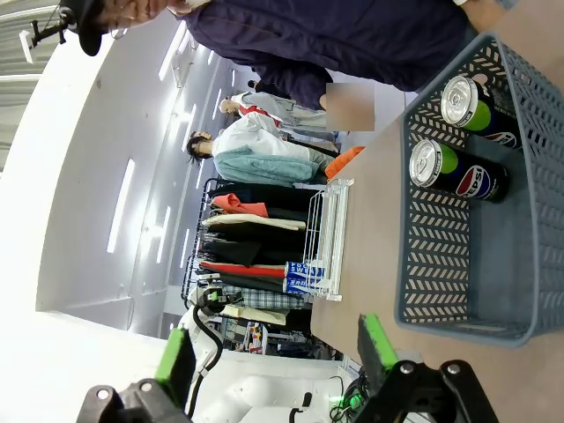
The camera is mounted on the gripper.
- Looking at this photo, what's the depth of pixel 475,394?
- 7.9 centimetres
